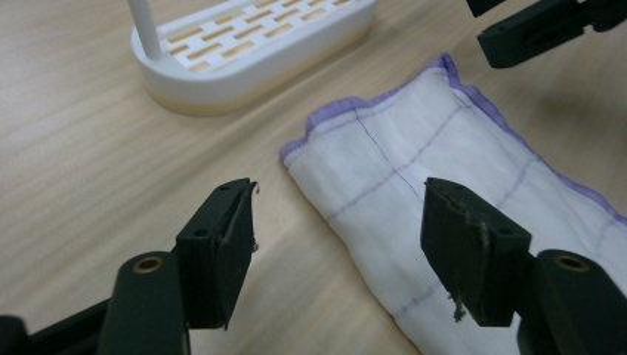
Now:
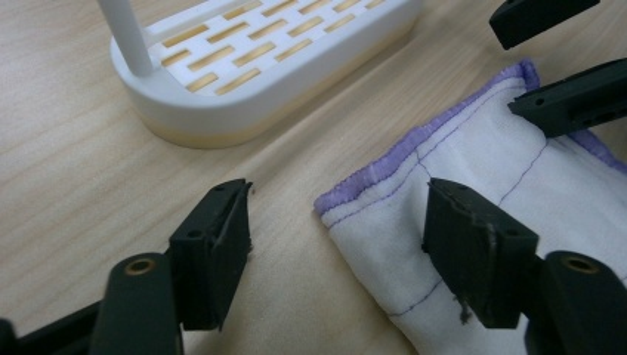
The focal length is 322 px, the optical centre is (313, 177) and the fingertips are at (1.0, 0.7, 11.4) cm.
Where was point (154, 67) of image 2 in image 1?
[162, 53]
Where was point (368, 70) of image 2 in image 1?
[328, 64]
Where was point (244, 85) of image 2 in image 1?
[229, 67]
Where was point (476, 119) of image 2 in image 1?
[407, 98]
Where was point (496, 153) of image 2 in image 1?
[417, 119]
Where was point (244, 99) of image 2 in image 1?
[229, 76]
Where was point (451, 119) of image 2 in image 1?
[388, 98]
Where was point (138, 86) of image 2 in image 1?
[150, 65]
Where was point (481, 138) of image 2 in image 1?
[408, 110]
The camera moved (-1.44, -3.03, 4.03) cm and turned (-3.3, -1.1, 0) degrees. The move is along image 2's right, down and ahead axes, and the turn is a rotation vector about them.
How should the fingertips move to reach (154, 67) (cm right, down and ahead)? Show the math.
Same point in image 1: (162, 53)
Lens distortion: small
Corrected for the turn = (162, 53) rotated by (3.3, 1.1, 0) degrees = (166, 32)
Disparity in y = 32 - 67 = -35 px
Pixels from centre = 32 - 177 = -145 px
Depth = (focal length * move down - pixels from centre * move ahead) / disparity = (322 * (-3.03) - (-145) * 4.03) / (-35) = (-975.66 - (-584.35)) / (-35) = -391.31 / (-35) = 11.2 cm
Right of the camera = (x - centre x) * depth / focal length = (154 - 313) * 11.2 / 322 = -5.5 cm
Down from the camera = (y - centre y) * depth / focal length = (67 - 177) * 11.2 / 322 = -3.8 cm
From the fingertips = (right, down, depth) - fingertips = (-5.5, -3.8, 11.2) - (1.0, 0.7, 11.4) = (-6.5, -4.5, -0.2) cm
Between the fingers? no
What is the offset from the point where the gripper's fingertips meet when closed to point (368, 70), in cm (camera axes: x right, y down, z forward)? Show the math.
Same point in image 1: (328, 64)
Lens distortion: small
Corrected for the turn = (328, 64) rotated by (3.3, 1.1, 0) degrees = (335, 43)
Disparity in x = 335 - 368 = -33 px
Pixels from centre = 335 - 313 = 22 px
Depth = (focal length * move right - pixels from centre * move ahead) / disparity = (322 * (-1.44) - 22 * 4.03) / (-33) = (-463.68 - 88.66) / (-33) = -552.34 / (-33) = 16.7 cm
Right of the camera = (x - centre x) * depth / focal length = (368 - 313) * 16.7 / 322 = 2.9 cm
Down from the camera = (y - centre y) * depth / focal length = (70 - 177) * 16.7 / 322 = -5.5 cm
From the fingertips = (right, down, depth) - fingertips = (2.9, -5.5, 16.7) - (1.0, 0.7, 11.4) = (1.9, -6.2, 5.3) cm
Between the fingers? no
